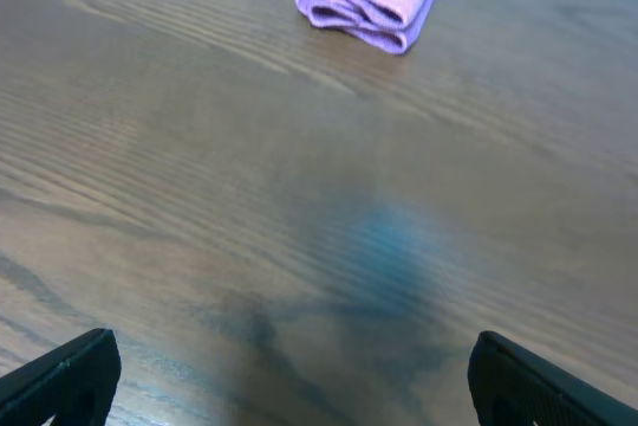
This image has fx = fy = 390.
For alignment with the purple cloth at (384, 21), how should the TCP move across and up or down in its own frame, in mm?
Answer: 84mm right / 76mm up.
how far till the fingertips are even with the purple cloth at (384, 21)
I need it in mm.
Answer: About 314mm.
